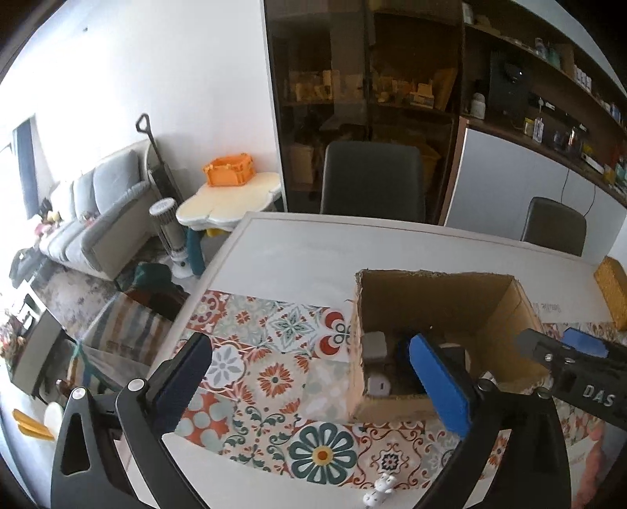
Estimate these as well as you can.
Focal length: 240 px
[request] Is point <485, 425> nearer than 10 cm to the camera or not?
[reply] yep
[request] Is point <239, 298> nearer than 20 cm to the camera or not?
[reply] nope
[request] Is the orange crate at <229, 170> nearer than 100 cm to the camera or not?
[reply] nope
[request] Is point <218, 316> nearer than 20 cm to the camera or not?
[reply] nope
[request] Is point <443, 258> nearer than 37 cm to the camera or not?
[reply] nope
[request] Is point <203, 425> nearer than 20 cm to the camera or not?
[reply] nope
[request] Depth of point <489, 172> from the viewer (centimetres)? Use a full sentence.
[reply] The distance between the camera and point <489, 172> comes out to 78.0 cm.
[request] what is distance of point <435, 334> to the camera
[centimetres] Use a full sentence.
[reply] Point <435, 334> is at a depth of 34.6 cm.
